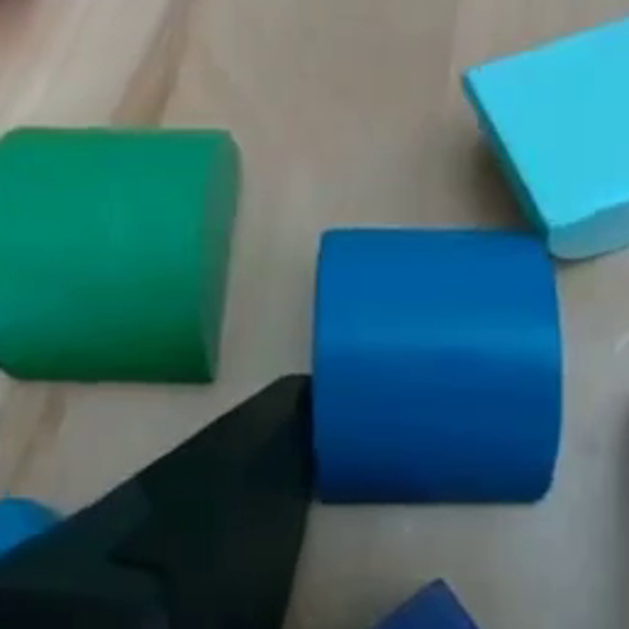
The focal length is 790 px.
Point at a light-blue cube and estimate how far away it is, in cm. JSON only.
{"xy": [618, 123], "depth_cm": 11.0}
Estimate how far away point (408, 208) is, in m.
0.123
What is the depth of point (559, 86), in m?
0.112
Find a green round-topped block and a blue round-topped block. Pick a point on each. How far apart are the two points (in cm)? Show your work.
Green round-topped block: pixel (98, 284), depth ≈ 10.1 cm
Blue round-topped block: pixel (437, 362), depth ≈ 9.2 cm
Difference across the image ≈ 4.4 cm
Depth difference = 10.1 - 9.2 = 0.9 cm
Straight-line distance = sqrt(difference across the image^2 + depth difference^2) = sqrt(4.4^2 + 0.9^2) = 4.5 cm
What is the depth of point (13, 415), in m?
0.108
